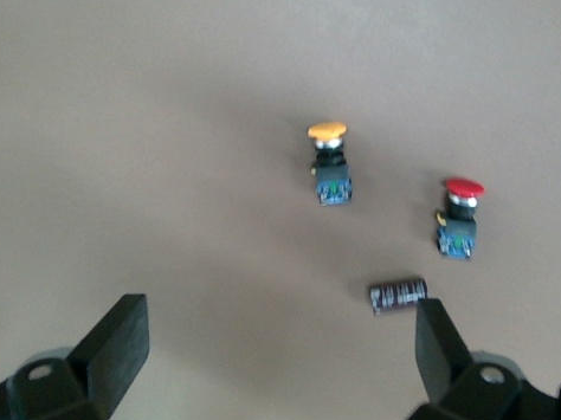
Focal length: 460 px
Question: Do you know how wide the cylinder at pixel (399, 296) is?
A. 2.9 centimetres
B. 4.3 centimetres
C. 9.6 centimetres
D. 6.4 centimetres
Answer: A

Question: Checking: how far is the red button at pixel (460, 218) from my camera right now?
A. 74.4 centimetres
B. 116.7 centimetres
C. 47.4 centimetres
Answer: C

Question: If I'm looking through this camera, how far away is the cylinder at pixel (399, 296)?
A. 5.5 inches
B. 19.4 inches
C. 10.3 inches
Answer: B

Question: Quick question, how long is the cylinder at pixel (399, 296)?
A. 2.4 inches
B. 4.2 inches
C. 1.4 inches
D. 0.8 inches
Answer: A

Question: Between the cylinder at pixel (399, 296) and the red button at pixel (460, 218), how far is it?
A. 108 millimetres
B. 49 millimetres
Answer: A

